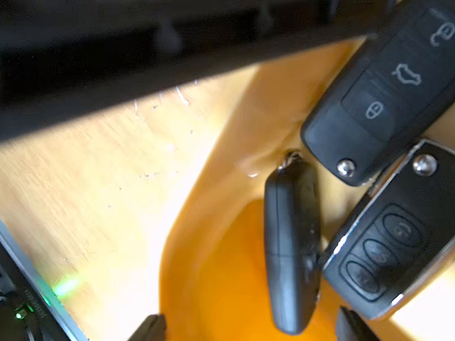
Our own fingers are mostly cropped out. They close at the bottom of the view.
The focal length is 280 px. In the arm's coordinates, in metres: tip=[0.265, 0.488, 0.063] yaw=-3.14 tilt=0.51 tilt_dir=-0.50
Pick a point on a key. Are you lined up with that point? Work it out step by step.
Key: pixel (291, 241)
Where the gripper would land: (266, 293)
Gap right in the image ≈ 0.008 m
Gap up in the image ≈ 0.023 m
Image right, in the arm's axes = (cos(yaw), sin(yaw)) = (cos(-3.14), sin(-3.14)) = (-1.000, -0.002)
Image up, in the arm's axes = (-sin(yaw), cos(yaw)) = (0.002, -1.000)
Move = gap right × image right + gap up × image up = 0.008 × (-1.000, -0.002) + 0.023 × (0.002, -1.000) = (-0.008, -0.023) m
Target = tip + move = (0.265, 0.488) + (-0.008, -0.023) = (0.257, 0.465) m
Length of the move = √((-0.008)² + (-0.023)²) = 0.024 m
Lined up (within 0.02 m)? 0.024 ≥ 0.02, so no
